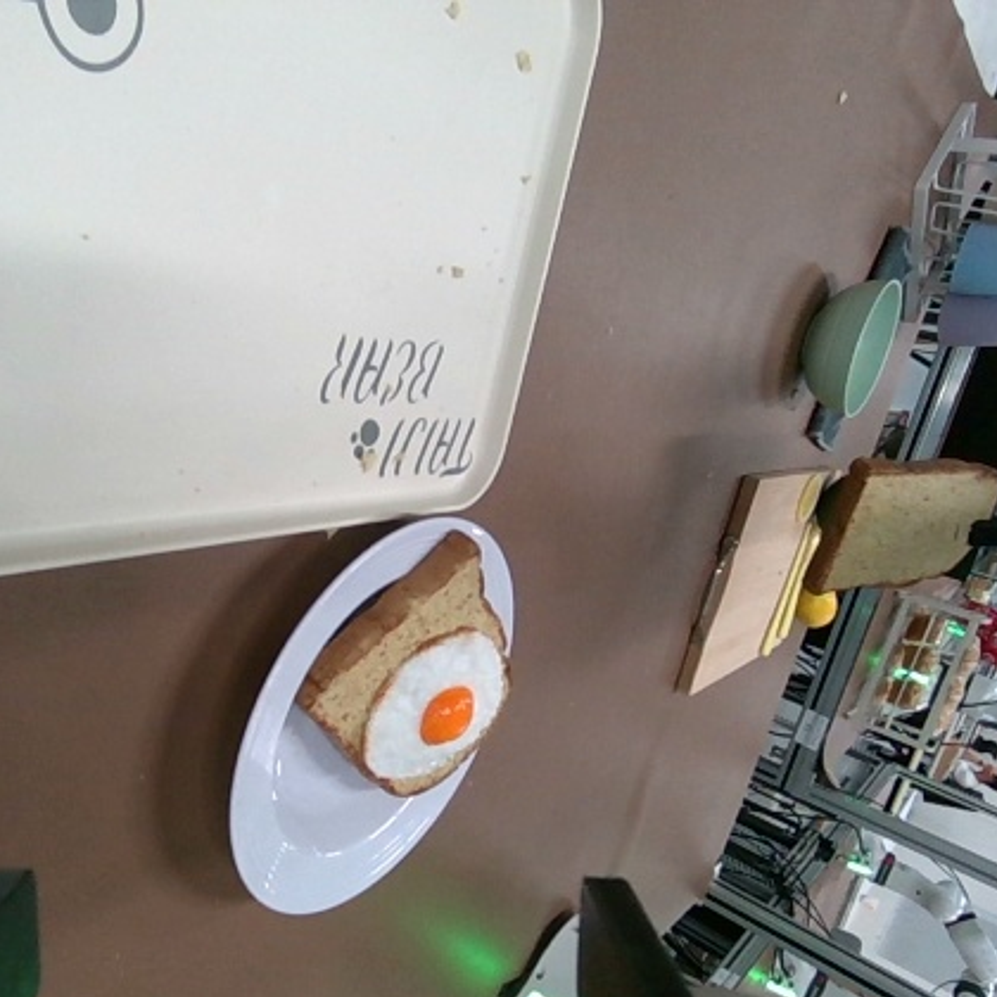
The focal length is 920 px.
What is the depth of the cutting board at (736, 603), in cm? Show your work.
Real size ≈ 24.3 cm
Edges: (705, 687), (786, 474)
Size in pixels = √((786 − 705)² + (687 − 474)²) = 228 px
Depth = focal length × real size ÷ size in pixels = 920 × 24.3 ÷ 228 = 98.1 cm
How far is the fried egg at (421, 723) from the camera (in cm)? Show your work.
Real size ≈ 9.3 cm
Edges: (372, 773), (496, 649)
Size in pixels = √((496 − 372)² + (773 − 649)²) = 175 px
Depth = focal length × real size ÷ size in pixels = 920 × 9.3 ÷ 175 = 48.9 cm
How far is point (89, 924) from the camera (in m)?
0.401
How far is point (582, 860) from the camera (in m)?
0.917
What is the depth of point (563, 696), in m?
0.731
